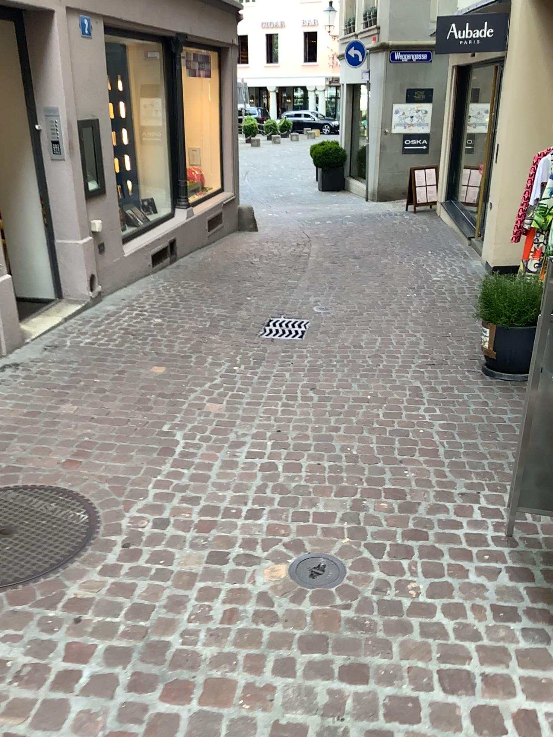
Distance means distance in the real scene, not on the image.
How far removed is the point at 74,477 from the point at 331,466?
1.25 m

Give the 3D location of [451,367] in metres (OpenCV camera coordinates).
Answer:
(1.22, -0.01, 4.43)

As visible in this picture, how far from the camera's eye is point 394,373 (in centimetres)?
438

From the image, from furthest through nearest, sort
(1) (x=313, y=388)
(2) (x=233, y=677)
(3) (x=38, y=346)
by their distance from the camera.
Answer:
(3) (x=38, y=346)
(1) (x=313, y=388)
(2) (x=233, y=677)

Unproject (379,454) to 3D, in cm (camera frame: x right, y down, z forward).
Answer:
(53, 44, 330)

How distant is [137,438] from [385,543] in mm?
1539

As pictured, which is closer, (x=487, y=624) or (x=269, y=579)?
(x=487, y=624)

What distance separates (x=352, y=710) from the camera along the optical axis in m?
1.79

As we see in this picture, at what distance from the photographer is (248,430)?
11.8ft

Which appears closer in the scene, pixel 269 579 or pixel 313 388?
pixel 269 579

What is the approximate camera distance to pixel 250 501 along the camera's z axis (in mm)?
2888

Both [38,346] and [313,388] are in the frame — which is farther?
[38,346]

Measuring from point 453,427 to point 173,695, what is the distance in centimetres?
222

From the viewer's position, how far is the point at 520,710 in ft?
5.81

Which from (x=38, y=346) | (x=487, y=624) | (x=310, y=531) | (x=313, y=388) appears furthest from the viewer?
(x=38, y=346)

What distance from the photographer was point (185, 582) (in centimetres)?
235

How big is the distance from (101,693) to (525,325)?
3.28 metres

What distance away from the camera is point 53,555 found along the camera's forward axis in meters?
2.50

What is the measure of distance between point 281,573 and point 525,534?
0.98 m

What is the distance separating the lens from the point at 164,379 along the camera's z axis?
170 inches

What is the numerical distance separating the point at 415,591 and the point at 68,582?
126cm

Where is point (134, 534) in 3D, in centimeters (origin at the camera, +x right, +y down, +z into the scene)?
(-59, 69, 264)

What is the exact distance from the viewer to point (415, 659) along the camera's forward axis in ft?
6.40
